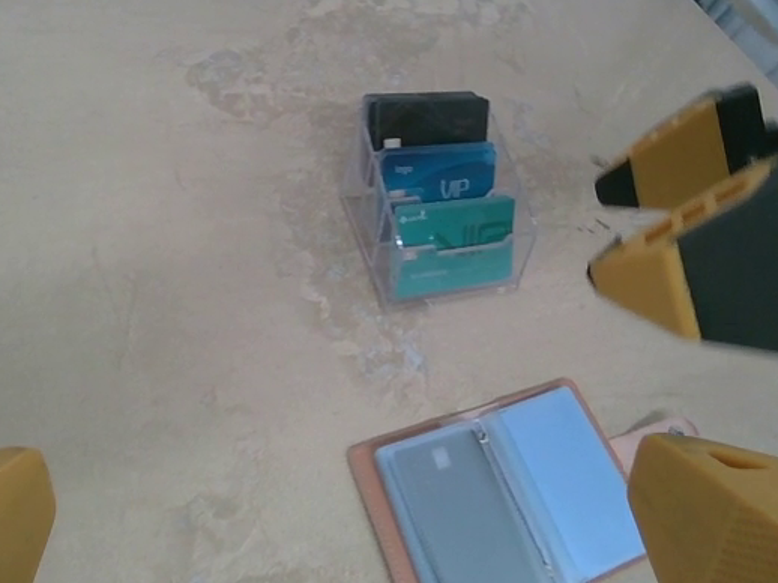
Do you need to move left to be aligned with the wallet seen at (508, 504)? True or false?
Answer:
false
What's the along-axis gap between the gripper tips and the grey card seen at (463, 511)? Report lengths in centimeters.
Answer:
14.6cm
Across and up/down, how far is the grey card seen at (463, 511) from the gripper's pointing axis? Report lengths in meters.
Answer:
right 0.069m, down 0.185m
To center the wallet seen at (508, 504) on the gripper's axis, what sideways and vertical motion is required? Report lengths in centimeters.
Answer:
right 9.5cm, down 18.8cm
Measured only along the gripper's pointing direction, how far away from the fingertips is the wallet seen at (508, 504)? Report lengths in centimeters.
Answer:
15.4cm
